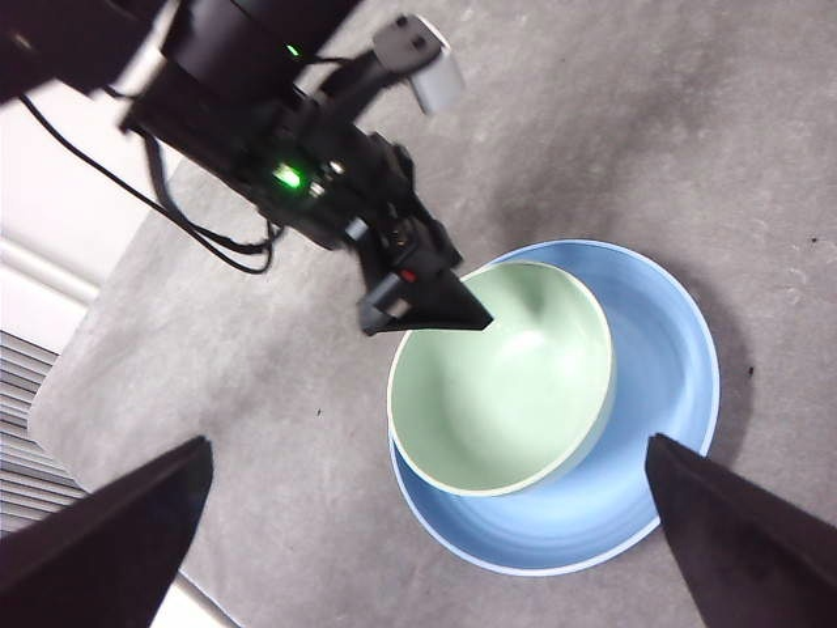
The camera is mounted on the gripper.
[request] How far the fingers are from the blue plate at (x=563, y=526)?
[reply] Estimated at 22.2 cm.
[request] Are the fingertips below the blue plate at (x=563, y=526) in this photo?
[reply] No.
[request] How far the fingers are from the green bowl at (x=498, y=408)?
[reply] Estimated at 24.9 cm.
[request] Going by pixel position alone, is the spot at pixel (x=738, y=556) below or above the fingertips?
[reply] The spot at pixel (x=738, y=556) appears below the fingertips in the picture.
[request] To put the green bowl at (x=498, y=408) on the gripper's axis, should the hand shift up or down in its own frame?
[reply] It's down in the gripper's frame.
